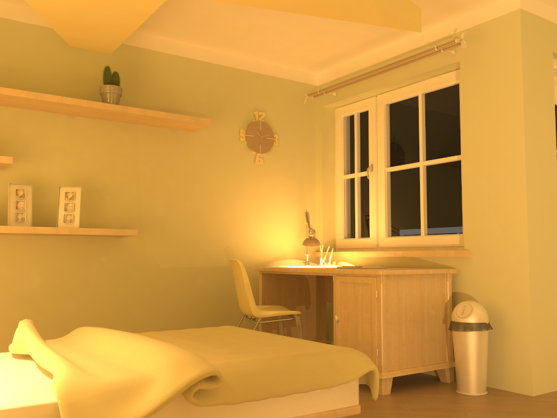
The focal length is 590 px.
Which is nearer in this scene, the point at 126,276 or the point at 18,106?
the point at 18,106

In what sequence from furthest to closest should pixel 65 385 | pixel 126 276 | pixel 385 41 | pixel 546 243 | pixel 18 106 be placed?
pixel 385 41
pixel 126 276
pixel 18 106
pixel 546 243
pixel 65 385

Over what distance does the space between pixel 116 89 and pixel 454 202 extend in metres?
2.40

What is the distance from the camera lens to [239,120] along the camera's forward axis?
4679 millimetres

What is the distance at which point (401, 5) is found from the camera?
11.0 feet

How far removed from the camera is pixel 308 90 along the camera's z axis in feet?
16.7

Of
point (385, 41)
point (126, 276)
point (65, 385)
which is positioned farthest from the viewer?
point (385, 41)

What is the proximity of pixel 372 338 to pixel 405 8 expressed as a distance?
1941mm

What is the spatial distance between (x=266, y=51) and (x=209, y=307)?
2.03 m

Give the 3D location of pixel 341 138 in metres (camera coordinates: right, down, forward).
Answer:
(0.55, -0.61, 5.05)

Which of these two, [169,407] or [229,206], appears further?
[229,206]

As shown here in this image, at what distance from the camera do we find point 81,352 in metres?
2.35

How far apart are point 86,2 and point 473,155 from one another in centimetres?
247

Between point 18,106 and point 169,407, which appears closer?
point 169,407

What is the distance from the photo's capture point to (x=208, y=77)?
455 centimetres

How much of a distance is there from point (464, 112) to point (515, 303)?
127cm

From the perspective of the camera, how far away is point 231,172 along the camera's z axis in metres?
4.61

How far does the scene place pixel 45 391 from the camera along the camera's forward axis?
183 cm

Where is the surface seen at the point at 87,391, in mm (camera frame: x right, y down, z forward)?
(-555, 533, 1734)

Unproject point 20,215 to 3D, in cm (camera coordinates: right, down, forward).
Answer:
(-155, 4, 358)

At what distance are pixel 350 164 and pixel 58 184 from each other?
2334mm

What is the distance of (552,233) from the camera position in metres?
3.54

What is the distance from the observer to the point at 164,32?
13.9 ft
